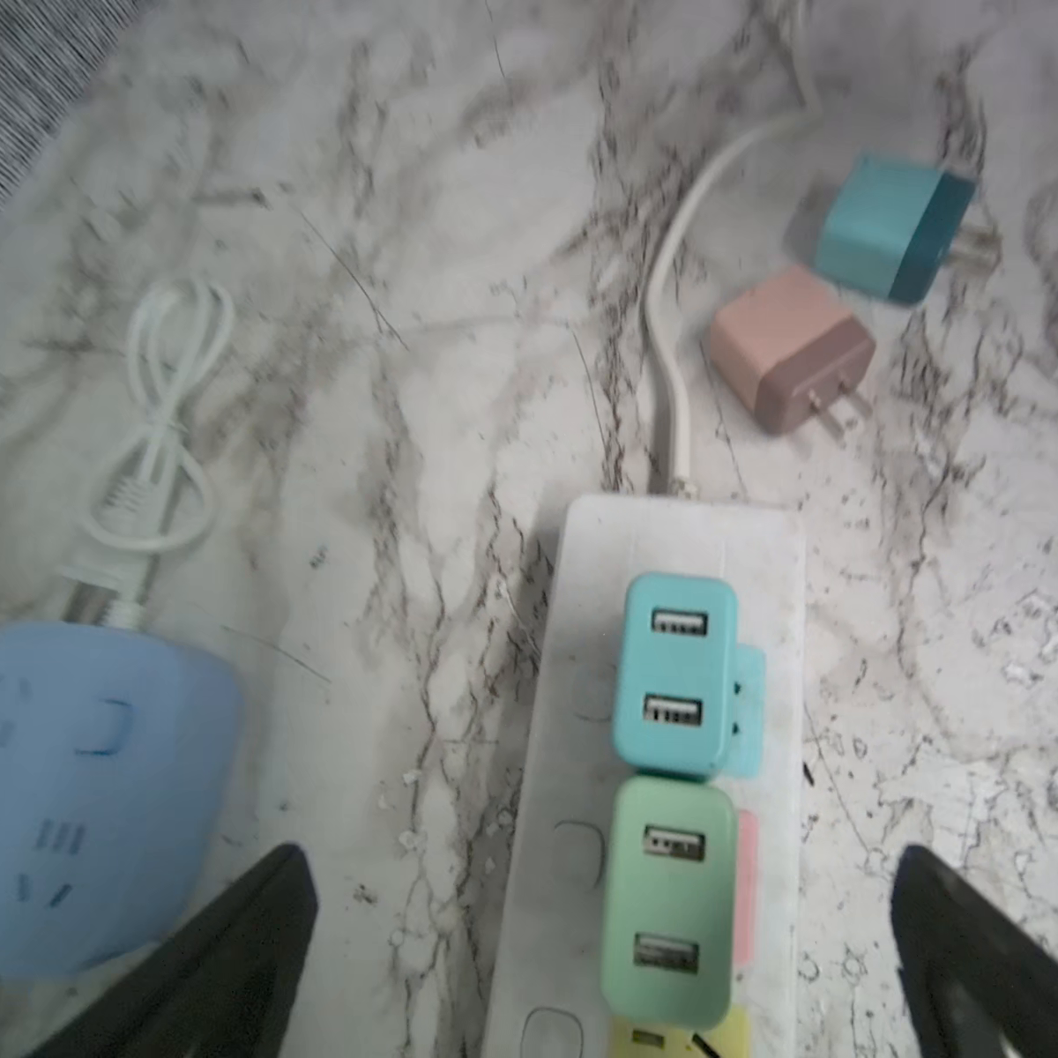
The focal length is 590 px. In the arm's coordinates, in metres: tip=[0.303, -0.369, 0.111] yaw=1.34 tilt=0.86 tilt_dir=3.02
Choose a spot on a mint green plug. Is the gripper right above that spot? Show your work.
Mint green plug: at (666, 960)
Spot straight below the gripper: (604, 858)
Error right in the image ≈ 0.011 m
Error up in the image ≈ -0.017 m
Image right, in the arm's axes = (cos(yaw), sin(yaw)) = (cos(1.34), sin(1.34)) = (0.229, 0.973)
Image up, in the arm's axes = (-sin(yaw), cos(yaw)) = (-0.973, 0.229)
Move = error right * image right + error up * image up = 0.011 * (0.229, 0.973) + (-0.017) * (-0.973, 0.229) = (0.019, 0.007) m
New position = tip + move = (0.303, -0.369) + (0.019, 0.007) = (0.322, -0.362) m
Distance to move = sqrt(0.019^2 + 0.007^2) = 0.02025 m
Lined up (within 0.02 m)? 0.02025 >= 0.02, so no
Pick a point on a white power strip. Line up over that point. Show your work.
White power strip: at (625, 534)
Spot straight below the gripper: (604, 858)
Error right in the image ≈ 0.004 m
Error up in the image ≈ 0.079 m
Image right, in the arm's axes = (cos(yaw), sin(yaw)) = (cos(1.34), sin(1.34)) = (0.229, 0.973)
Image up, in the arm's axes = (-sin(yaw), cos(yaw)) = (-0.973, 0.229)
Move = error right * image right + error up * image up = 0.004 * (0.229, 0.973) + 0.079 * (-0.973, 0.229) = (-0.076, 0.022) m
New position = tip + move = (0.303, -0.369) + (-0.076, 0.022) = (0.227, -0.347) m
Distance to move = sqrt((-0.076)^2 + 0.022^2) = 0.079 m
Already lined up (within 0.02 m)? 0.079 >= 0.02, so no
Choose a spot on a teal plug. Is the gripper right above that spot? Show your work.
Teal plug: at (890, 229)
Spot straight below the gripper: (604, 858)
Error right in the image ≈ 0.103 m
Error up in the image ≈ 0.187 m
Image right, in the arm's axes = (cos(yaw), sin(yaw)) = (cos(1.34), sin(1.34)) = (0.229, 0.973)
Image up, in the arm's axes = (-sin(yaw), cos(yaw)) = (-0.973, 0.229)
Move = error right * image right + error up * image up = 0.103 * (0.229, 0.973) + 0.187 * (-0.973, 0.229) = (-0.158, 0.143) m
New position = tip + move = (0.303, -0.369) + (-0.158, 0.143) = (0.145, -0.226) m
Distance to move = sqrt((-0.158)^2 + 0.143^2) = 0.213 m
Lined up (within 0.02 m)? 0.213 >= 0.02, so no
